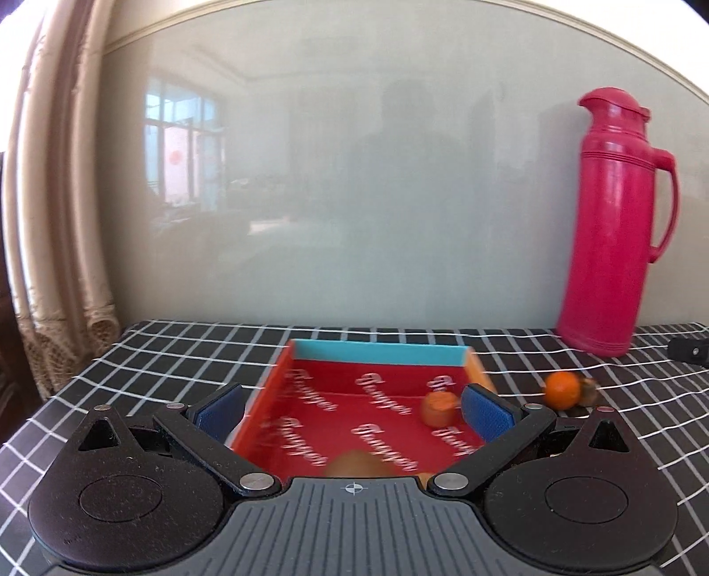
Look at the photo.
Q: what depth is the spot at (274, 277) at
In millimeters, please. Answer in a sentence.
A: The spot at (274, 277) lies at roughly 498 mm from the camera.
Q: Is the distance from the camera to the spot at (215, 289) smaller than the distance from the camera to the spot at (632, 286)?
A: Nope
Q: Estimate how far from the lens the spot at (380, 57) is. In millimeters, please. Answer in a sentence.
A: The camera is separated from the spot at (380, 57) by 379 mm.
Q: between the spot at (446, 375) and the spot at (328, 281) which is further from camera
Answer in a sentence.
A: Seen from the camera, of the spot at (446, 375) and the spot at (328, 281) the further one is the spot at (328, 281).
Q: From this vantage point, how far off is the spot at (81, 237) in millimeters? Answer in a sentence.
A: Seen from the camera, the spot at (81, 237) lies at a depth of 403 mm.
Q: The spot at (81, 237) from the spot at (632, 286), distance in millimeters? Answer in a sentence.
A: The 3D distance between the spot at (81, 237) and the spot at (632, 286) comes to 852 mm.
